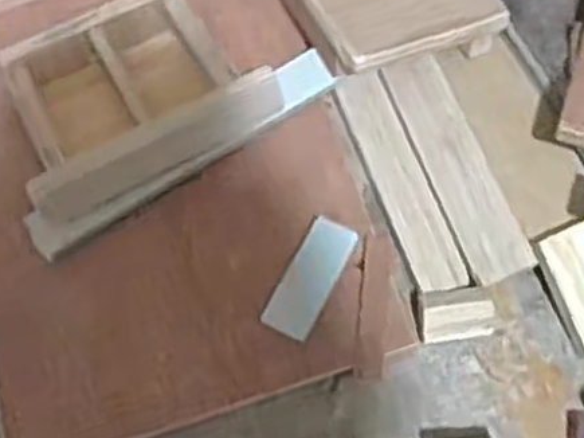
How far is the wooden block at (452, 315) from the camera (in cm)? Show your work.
Endpoints: (417, 322), (496, 310)
True span ≈ 5.1 cm
Span in pixels = √((496 − 417)² + (322 − 310)²) = 80 px
Focal length ≈ 920 px
Depth = focal length × true span ÷ span in pixels = 920 × 5.1 ÷ 80 = 58.6 cm
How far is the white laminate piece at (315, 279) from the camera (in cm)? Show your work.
Endpoints: (340, 224), (280, 334)
True span ≈ 8.1 cm
Span in pixels = √((340 − 280)² + (334 − 224)²) = 125 px
Depth = focal length × true span ÷ span in pixels = 920 × 8.1 ÷ 125 = 59.6 cm
